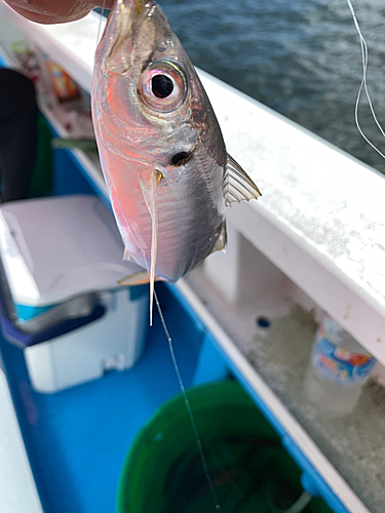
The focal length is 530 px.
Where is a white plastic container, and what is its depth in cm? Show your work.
Location: (336, 369)
Edges: (336, 322), (336, 417)
Apparent span = 417 - 322 = 95 px
Real span ≈ 13.0 cm
Distance = focal length * real span / apparent span = 530 * 13.0 / 95 = 72.5 cm
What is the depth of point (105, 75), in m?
0.37
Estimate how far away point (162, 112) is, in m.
0.39
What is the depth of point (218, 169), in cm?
44.3
